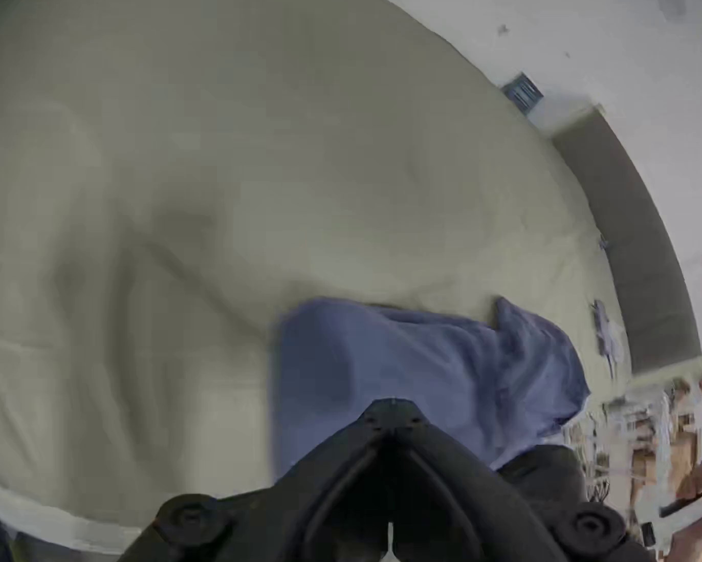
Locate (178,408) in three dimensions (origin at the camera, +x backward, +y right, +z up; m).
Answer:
(-0.141, -0.102, -0.072)

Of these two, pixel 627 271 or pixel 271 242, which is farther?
pixel 627 271

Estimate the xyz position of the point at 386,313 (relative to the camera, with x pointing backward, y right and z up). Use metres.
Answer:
(-0.231, 0.028, -0.026)

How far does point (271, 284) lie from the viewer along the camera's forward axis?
196mm

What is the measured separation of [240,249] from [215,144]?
0.092m

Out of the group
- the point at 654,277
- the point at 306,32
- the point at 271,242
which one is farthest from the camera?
the point at 654,277

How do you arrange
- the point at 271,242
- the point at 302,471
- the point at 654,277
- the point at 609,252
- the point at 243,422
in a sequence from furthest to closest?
the point at 609,252
the point at 654,277
the point at 271,242
the point at 243,422
the point at 302,471

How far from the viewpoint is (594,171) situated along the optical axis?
33.42 inches

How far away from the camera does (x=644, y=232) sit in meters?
0.655

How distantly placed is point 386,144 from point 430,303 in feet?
0.622

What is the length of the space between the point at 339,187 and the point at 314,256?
75 millimetres

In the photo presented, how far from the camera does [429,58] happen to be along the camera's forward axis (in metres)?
0.540

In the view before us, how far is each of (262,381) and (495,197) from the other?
1.424 ft

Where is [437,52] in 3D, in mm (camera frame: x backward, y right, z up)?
(-602, 206, 620)

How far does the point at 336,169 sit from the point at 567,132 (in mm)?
1362

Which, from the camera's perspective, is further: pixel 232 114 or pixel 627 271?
pixel 627 271

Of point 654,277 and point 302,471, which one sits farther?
point 654,277

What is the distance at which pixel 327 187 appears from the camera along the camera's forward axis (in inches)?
9.68

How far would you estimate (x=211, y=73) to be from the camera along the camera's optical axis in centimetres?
21.4

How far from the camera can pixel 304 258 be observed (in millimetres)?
214

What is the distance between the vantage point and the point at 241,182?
20.4 cm

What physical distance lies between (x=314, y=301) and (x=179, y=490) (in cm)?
15.4

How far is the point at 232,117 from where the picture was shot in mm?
215
